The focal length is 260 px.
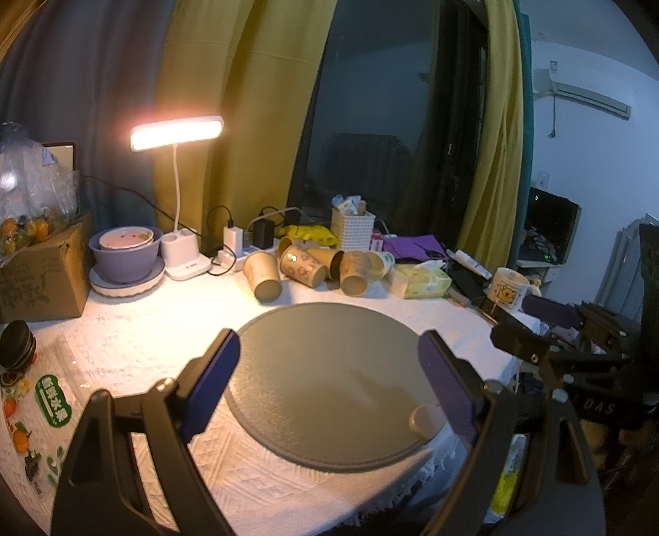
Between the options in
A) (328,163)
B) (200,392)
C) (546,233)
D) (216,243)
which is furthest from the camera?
(546,233)

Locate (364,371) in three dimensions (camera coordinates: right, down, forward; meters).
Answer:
(0.048, 0.141, 0.331)

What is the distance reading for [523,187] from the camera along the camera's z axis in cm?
99.2

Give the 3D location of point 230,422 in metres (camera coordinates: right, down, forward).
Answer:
(-0.106, 0.166, 0.226)

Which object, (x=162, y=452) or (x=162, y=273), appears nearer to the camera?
(x=162, y=452)

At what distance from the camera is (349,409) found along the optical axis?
0.269 meters

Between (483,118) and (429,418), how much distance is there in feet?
4.300

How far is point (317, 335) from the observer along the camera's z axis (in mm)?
391

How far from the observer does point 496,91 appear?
0.840 metres

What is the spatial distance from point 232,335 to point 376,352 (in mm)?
303

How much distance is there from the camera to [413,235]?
1.331 m

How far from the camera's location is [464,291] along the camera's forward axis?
0.563 metres

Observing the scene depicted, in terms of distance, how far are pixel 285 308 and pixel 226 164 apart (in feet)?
1.136

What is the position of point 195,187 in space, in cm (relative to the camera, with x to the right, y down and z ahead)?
(-28.6, -17.3, 48.1)

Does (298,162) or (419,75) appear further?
(419,75)

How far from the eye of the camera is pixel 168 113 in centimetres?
35.8

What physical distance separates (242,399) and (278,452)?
0.078 meters

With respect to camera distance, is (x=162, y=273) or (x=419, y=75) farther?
(x=419, y=75)

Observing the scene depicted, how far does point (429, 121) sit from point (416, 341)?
3.935ft

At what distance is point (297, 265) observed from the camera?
524 millimetres

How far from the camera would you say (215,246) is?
1.908 feet

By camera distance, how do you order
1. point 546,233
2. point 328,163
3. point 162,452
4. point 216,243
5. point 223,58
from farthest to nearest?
point 546,233 > point 328,163 > point 216,243 > point 223,58 > point 162,452

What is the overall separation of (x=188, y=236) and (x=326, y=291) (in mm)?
325
